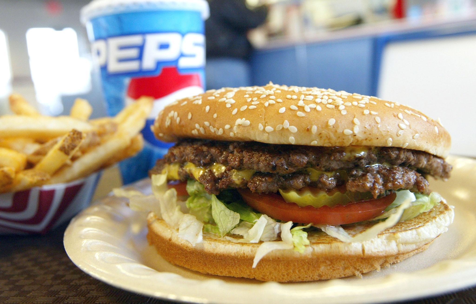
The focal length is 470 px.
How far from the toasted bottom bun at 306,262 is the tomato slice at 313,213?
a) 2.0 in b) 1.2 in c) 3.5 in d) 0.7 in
d
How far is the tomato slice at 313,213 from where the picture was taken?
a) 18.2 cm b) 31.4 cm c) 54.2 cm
a
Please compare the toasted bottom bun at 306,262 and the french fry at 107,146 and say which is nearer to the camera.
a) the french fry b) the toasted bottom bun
b
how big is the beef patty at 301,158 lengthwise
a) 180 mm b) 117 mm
b
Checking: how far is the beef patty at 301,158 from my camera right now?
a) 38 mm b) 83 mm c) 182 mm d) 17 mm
c
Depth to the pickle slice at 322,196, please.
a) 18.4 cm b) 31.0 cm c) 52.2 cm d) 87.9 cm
a
